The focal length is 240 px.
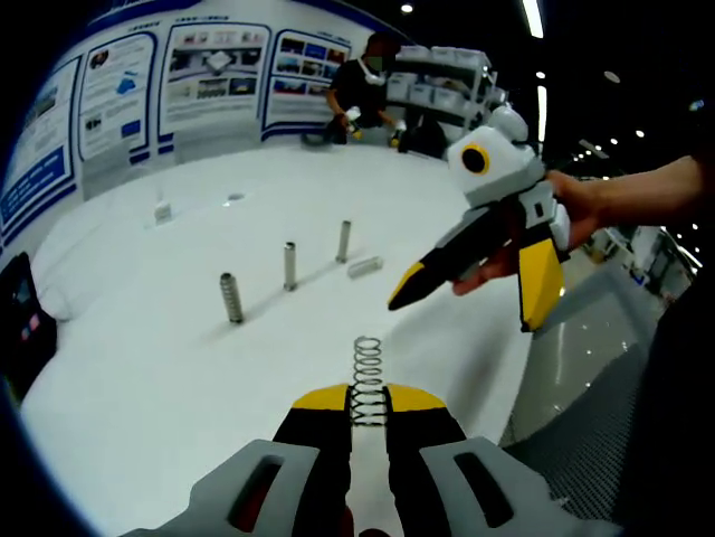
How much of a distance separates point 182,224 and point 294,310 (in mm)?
303

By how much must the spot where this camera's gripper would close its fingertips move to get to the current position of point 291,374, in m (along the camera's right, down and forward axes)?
(-0.063, 0.026, 0.067)

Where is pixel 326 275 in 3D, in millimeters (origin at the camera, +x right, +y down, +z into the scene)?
(-43, 2, 294)

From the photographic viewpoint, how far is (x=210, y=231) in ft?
1.092

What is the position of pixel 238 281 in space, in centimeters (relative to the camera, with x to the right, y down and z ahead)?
(-14.7, 0.8, 25.7)

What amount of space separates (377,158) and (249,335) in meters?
1.073

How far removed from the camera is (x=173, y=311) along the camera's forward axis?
0.199 meters

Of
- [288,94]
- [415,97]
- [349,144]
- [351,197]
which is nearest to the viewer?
[351,197]

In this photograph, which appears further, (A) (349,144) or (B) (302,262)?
(A) (349,144)

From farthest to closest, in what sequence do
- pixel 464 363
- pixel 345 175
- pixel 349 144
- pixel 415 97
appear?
pixel 415 97, pixel 349 144, pixel 345 175, pixel 464 363

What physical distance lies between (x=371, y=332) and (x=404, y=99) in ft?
9.289

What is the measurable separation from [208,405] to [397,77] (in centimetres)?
311.4

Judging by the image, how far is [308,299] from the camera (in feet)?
0.844

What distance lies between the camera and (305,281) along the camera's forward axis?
0.917 feet

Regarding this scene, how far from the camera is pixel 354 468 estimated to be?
0.420ft

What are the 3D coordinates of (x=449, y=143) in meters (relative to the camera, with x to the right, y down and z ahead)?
(0.885, -1.313, 2.009)

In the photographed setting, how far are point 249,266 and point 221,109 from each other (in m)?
2.049

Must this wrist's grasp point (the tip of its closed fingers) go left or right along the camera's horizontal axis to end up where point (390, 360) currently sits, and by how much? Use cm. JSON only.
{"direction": "right", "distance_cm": 2.3}

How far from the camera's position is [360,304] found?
0.263m

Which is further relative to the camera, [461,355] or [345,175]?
[345,175]

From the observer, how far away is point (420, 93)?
1984 mm

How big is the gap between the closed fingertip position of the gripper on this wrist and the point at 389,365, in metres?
0.097

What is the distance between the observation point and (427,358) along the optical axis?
21.8 centimetres

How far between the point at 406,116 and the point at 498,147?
12.593 ft

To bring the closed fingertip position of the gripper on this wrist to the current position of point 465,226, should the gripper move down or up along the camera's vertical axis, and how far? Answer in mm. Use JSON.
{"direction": "up", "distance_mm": 102}

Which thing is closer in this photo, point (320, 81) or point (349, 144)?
point (349, 144)

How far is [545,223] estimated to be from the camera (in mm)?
117
